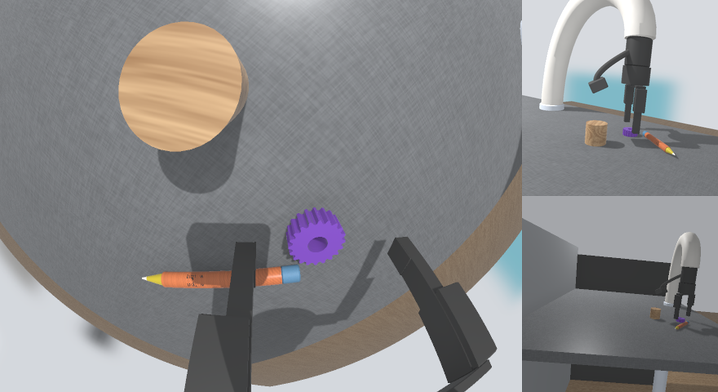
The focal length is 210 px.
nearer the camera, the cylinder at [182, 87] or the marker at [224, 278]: the cylinder
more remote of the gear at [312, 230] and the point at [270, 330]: the point at [270, 330]
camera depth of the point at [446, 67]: 82 mm
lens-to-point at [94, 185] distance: 124 mm
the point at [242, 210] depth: 134 mm
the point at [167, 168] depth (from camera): 119 mm
